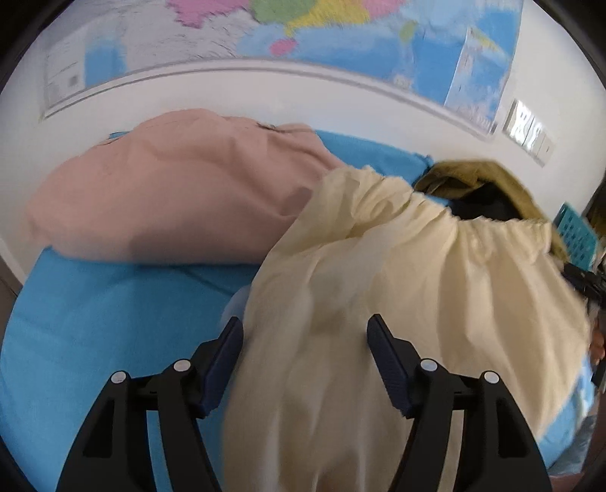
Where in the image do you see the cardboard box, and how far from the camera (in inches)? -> Not in view
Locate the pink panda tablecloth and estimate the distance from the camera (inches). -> Can't see any pink panda tablecloth
Do you think the crumpled cream cotton garment seen at (398, 303) or the spot at pixel (337, 210) is closer to the camera? -> The crumpled cream cotton garment seen at (398, 303)
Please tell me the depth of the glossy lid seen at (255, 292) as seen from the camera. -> Glossy lid not found
Distance between the spot at pixel (401, 148) and the spot at pixel (351, 293) please -> Approx. 13.9 in
Depth of the blue tabletop seen at (106, 303) from the viewer? -> Approx. 5.2 in
Is it more than 3 in from the camera to the spot at pixel (257, 190)? Write 1 for yes and 0 for no. -> 1
